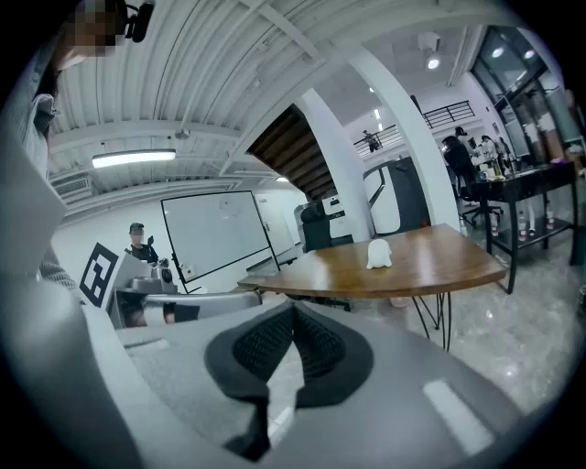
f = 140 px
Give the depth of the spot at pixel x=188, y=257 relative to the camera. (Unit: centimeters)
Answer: 116.8 centimeters
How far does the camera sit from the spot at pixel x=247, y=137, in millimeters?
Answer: 1949 millimeters
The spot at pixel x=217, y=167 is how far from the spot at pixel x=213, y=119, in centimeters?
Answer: 122.6 centimeters
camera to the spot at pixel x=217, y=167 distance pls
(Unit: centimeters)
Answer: 261.7 centimeters
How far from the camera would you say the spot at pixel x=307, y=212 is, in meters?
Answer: 1.473 meters
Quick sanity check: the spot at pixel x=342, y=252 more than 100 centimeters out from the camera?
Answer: no
